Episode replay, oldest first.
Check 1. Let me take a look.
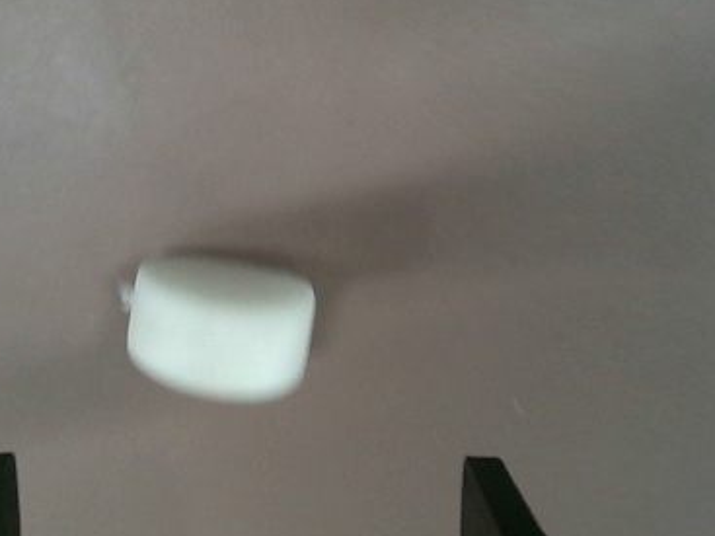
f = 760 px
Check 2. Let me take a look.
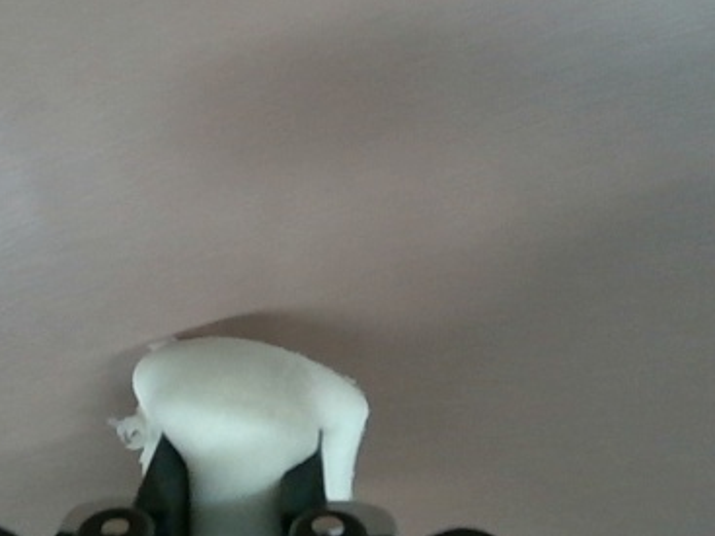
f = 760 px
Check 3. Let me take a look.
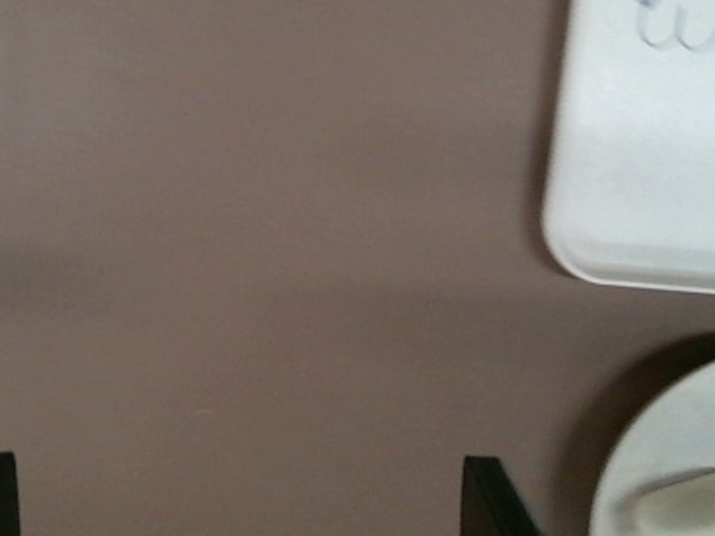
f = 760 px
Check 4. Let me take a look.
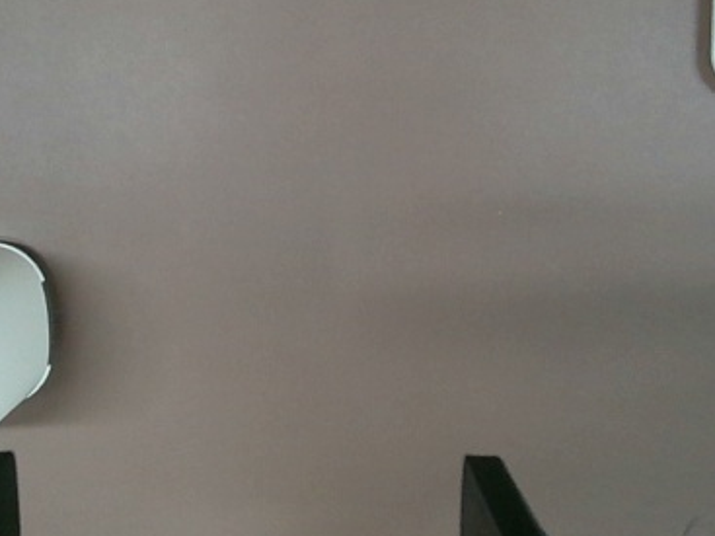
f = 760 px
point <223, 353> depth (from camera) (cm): 63.0
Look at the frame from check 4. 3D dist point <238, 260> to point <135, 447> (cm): 18.4
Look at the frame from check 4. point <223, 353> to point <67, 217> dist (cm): 17.1
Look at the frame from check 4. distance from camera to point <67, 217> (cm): 60.1
